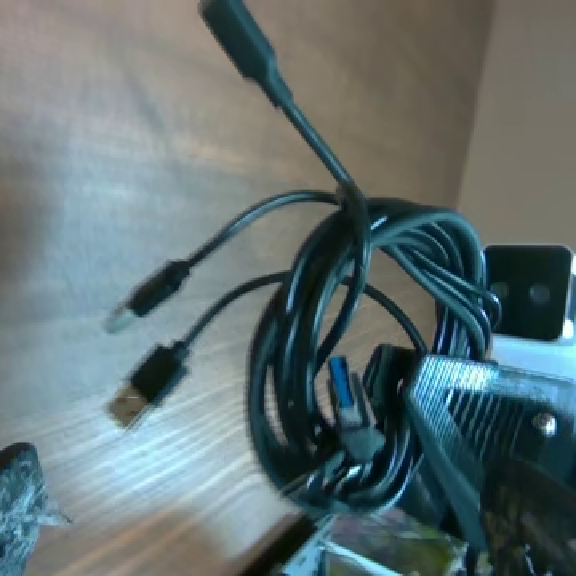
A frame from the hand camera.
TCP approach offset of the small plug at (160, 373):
6.7 cm
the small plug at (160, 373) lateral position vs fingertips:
3.4 cm left
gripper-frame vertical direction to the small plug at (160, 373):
down
